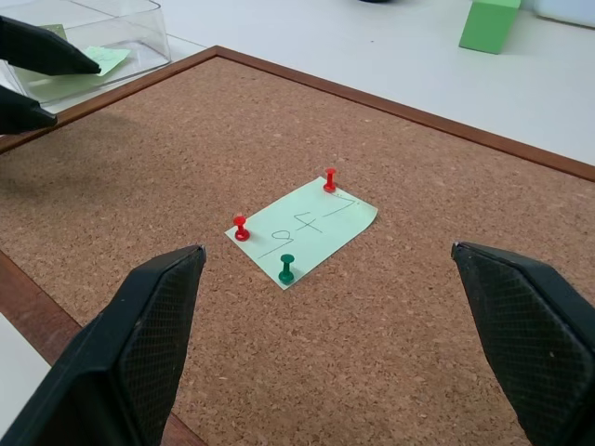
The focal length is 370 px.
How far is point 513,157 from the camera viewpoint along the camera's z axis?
0.853ft

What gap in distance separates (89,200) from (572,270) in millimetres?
275

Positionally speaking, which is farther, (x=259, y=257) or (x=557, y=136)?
(x=557, y=136)

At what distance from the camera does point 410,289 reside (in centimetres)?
18.0

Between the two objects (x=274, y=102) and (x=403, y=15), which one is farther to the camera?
(x=403, y=15)

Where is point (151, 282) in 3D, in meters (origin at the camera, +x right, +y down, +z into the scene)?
(-0.029, 0.012, 0.075)

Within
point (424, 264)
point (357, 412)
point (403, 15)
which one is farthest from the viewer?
point (403, 15)

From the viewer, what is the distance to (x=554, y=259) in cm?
19.5

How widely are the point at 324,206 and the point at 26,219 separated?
0.175 meters

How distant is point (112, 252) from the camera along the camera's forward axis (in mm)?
194

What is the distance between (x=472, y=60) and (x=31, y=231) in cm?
44.1

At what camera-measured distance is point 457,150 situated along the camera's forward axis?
264mm

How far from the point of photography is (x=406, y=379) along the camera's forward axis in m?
0.149

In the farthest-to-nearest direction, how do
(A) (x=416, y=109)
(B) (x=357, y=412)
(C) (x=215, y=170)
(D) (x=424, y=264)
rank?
(A) (x=416, y=109)
(C) (x=215, y=170)
(D) (x=424, y=264)
(B) (x=357, y=412)

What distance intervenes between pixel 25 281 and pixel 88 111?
0.554 feet

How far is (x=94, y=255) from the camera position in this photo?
19.3 cm

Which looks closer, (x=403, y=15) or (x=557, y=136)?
(x=557, y=136)

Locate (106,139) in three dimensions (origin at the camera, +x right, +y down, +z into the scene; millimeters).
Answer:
(-138, -61, 269)

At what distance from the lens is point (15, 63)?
0.887 ft

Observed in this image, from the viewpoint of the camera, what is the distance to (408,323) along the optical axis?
16.7 cm

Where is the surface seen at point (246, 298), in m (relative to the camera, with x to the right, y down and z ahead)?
(-0.022, 0.037, 0.175)

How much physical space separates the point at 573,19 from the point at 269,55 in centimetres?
41.8

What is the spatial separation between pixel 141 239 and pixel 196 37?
34.2 cm
